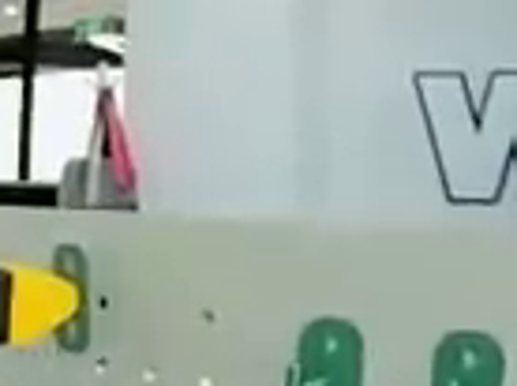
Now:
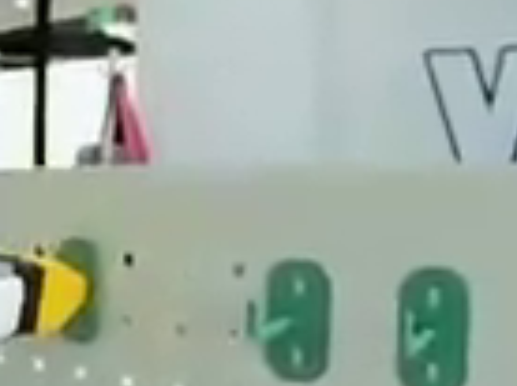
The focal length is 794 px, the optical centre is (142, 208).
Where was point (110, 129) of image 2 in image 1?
[98, 142]
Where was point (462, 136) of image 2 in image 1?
[449, 158]
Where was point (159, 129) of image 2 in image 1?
[145, 143]
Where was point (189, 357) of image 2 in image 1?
out of view
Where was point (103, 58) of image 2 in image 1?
[91, 69]
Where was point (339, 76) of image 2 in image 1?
[326, 96]
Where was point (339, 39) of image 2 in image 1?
[327, 59]
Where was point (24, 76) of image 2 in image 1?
[11, 85]
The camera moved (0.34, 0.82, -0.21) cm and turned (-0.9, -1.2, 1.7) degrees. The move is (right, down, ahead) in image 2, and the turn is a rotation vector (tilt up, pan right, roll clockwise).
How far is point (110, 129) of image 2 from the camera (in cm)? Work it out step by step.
Match in image 1: (98, 142)
Lens distortion: small
With the camera's turn undone = (98, 142) rotated by (0.9, 1.2, -1.7) degrees = (112, 131)
Shift in x = 112 − 110 = 2 px, too small to triangulate
Depth ≈ 287.7 cm
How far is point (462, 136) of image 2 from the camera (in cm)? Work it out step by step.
Match in image 1: (449, 158)
Lens distortion: too large to triangulate
Depth ≈ 251.8 cm
